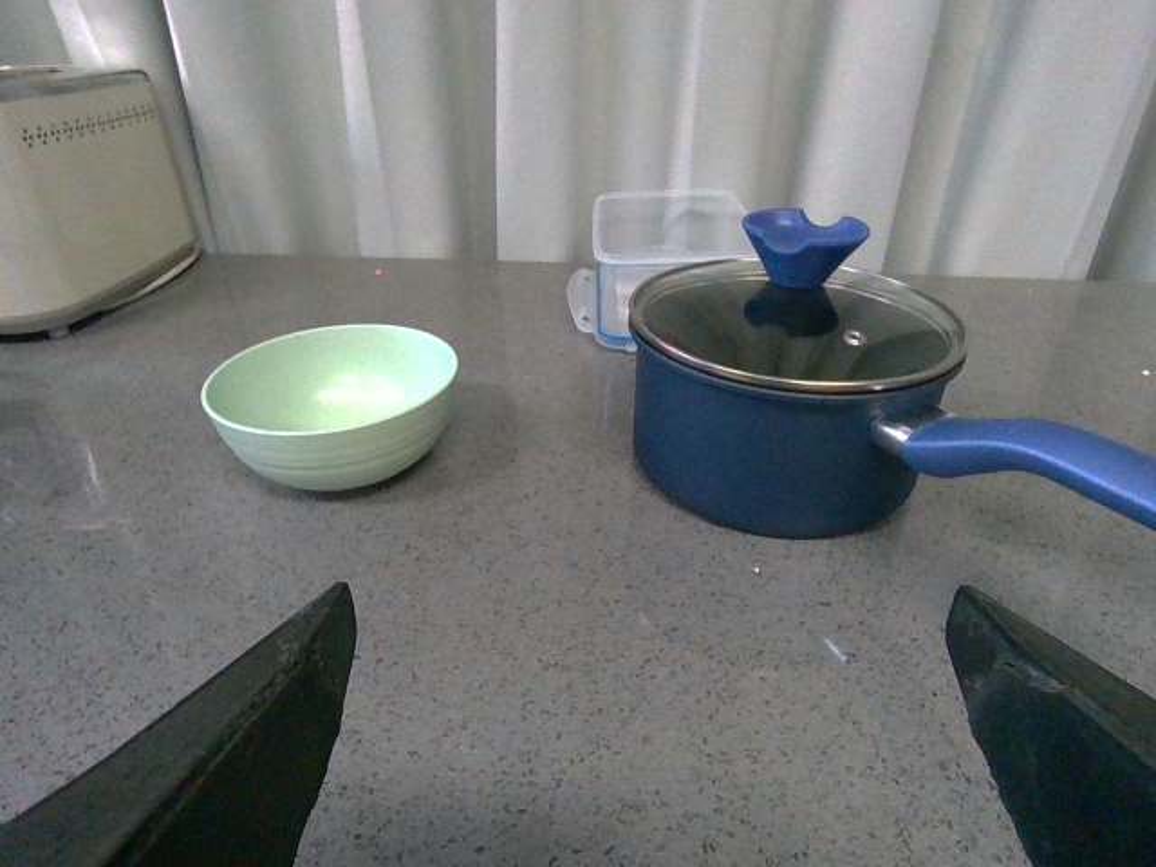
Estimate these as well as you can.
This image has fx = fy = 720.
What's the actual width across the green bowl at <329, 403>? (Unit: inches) 4.4 inches wide.
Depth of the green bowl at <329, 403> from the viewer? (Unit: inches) Close to 17.0 inches.
